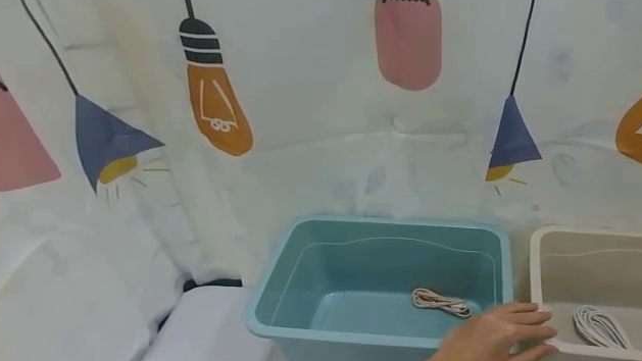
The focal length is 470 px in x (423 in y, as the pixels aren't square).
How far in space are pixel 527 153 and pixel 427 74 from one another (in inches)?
6.34

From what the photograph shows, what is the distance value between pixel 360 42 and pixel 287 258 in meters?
0.32

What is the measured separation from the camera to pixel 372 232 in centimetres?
69.6

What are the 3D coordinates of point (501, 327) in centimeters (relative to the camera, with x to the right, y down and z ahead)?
(17.9, 16.4, 43.8)

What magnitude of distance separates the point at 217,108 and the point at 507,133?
340 millimetres

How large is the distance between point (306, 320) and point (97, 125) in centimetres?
40.1

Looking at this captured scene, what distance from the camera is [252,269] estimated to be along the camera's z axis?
2.635 feet

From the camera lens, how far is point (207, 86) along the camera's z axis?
598mm

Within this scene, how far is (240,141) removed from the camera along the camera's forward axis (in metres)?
0.62

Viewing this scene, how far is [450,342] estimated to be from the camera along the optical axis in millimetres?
458

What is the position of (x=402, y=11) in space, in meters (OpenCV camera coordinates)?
(0.088, -0.198, 0.528)

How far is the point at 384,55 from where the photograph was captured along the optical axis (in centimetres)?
56.8

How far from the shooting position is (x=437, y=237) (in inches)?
26.20

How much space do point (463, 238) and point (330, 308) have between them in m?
0.26

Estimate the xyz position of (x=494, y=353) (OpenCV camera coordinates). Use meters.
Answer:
(0.169, 0.191, 0.429)

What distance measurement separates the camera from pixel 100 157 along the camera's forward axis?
2.236 ft

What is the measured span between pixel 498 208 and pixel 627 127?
7.94 inches

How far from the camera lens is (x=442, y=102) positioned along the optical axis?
1.915 feet
